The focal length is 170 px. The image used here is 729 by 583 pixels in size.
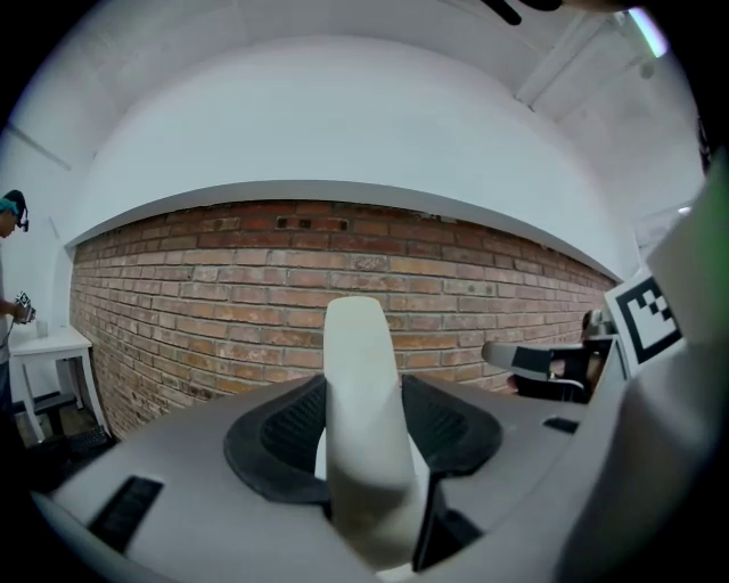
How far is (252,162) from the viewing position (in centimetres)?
35.7

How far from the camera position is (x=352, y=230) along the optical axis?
1.707 feet

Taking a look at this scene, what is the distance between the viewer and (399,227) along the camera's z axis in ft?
1.77

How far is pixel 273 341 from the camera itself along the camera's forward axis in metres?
0.47

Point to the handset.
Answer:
[362,387]

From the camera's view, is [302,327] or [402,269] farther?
[402,269]

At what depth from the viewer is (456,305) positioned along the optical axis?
54.0cm

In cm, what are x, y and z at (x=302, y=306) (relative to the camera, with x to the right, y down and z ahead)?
(-18.4, 4.6, 48.6)

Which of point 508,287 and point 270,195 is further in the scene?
point 508,287

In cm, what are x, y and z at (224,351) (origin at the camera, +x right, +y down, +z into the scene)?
(-44.7, 19.2, 44.4)

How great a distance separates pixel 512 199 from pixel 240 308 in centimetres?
96.1

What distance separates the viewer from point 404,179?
0.40m

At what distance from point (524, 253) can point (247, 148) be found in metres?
1.12

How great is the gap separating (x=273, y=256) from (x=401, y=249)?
1.309 feet

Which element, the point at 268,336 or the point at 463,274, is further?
the point at 463,274

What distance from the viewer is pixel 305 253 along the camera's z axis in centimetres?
49.9

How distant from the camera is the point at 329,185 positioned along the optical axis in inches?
15.64

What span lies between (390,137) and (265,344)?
28.49 inches
